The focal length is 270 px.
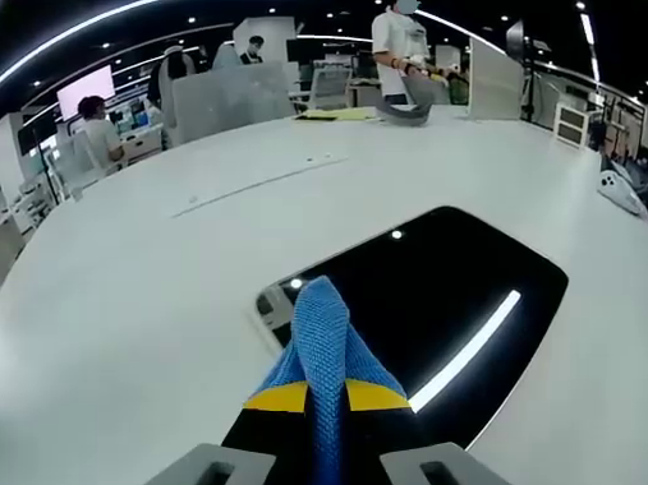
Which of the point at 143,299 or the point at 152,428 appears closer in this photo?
the point at 152,428

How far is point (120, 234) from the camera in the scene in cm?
30.0

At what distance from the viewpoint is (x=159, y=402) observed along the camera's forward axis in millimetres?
117

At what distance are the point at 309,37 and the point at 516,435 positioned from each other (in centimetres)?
636.4

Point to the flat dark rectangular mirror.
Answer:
(456,296)

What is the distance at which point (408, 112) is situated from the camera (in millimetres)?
675

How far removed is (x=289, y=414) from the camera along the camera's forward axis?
0.07 metres

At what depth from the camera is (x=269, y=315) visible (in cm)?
16.6

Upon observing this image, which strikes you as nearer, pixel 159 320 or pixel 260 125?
pixel 159 320

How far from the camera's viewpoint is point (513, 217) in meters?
0.26

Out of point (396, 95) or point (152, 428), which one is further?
point (396, 95)

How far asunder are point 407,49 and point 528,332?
1.71m

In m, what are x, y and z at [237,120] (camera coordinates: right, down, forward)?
(-0.336, -0.484, 0.946)

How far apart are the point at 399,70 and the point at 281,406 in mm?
1700

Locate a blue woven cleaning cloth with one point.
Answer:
(324, 360)

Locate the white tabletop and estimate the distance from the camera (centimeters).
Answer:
(124,285), 21.0 centimeters

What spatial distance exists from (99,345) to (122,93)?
6508 millimetres

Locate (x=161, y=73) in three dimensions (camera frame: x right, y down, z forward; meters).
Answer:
(-1.289, -1.406, 1.572)

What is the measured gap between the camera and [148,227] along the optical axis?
0.30m

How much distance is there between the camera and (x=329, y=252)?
8.93 inches
